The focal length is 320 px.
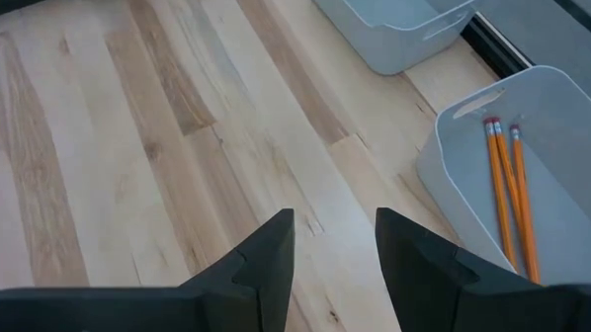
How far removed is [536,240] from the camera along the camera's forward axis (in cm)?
29.6

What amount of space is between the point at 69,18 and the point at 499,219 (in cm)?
57.1

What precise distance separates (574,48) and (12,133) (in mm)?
1964

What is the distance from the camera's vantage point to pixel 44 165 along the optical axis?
35.0cm

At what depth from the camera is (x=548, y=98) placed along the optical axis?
11.42 inches

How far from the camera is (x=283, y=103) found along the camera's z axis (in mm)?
367

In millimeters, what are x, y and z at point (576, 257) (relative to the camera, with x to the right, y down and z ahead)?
(263, 86, 289)

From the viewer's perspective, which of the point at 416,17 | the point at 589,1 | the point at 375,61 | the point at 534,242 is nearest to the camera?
the point at 534,242

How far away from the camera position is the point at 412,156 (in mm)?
336

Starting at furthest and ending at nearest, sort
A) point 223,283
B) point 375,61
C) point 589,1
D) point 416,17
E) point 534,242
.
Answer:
point 589,1 > point 416,17 > point 375,61 > point 534,242 > point 223,283

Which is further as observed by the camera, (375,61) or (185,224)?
(375,61)

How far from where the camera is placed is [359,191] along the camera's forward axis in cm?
32.5

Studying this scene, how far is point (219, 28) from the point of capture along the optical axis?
1.350 ft

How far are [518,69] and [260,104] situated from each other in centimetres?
29.6

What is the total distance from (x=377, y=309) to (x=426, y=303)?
0.780 ft

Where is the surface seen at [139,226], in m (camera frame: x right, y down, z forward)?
(-0.154, 0.060, 0.320)

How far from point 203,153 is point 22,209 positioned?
0.620 ft

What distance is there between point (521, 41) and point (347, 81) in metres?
1.53

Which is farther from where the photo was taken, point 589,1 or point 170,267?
point 589,1

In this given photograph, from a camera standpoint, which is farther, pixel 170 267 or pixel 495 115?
pixel 495 115

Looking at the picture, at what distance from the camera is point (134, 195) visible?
333mm

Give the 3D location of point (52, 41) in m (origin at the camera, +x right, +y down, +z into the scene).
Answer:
(-0.311, -0.160, 0.415)

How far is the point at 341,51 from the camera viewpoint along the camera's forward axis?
39.0cm
